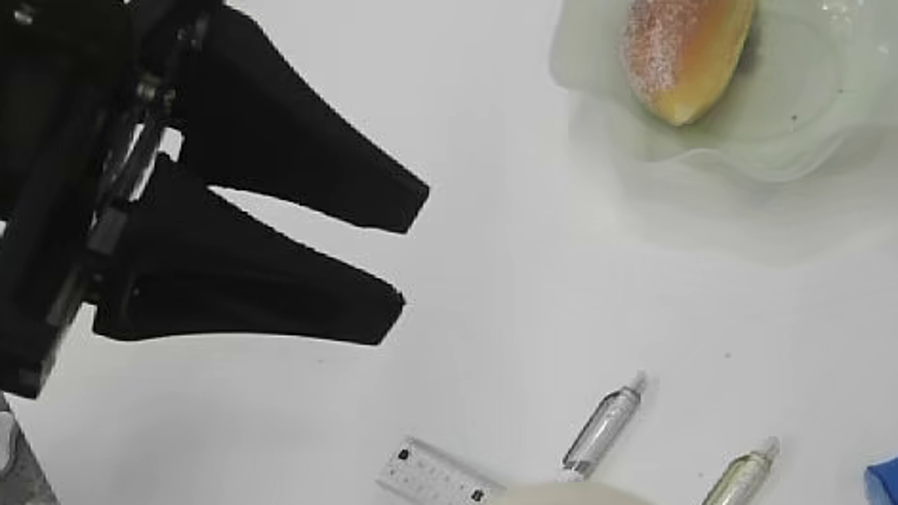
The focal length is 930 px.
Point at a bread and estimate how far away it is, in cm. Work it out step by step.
Pixel: (693, 31)
Endpoints: (627, 18), (740, 52)
Apparent size = √((740 − 627)² + (52 − 18)²) = 118 px
Physical size ≈ 6.9 cm
Distance from the camera = focal length × physical size ÷ apparent size = 930 × 6.9 ÷ 118 = 54.4 cm
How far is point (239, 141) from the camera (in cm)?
29.0
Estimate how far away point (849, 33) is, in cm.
54.8
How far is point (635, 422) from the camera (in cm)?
46.9
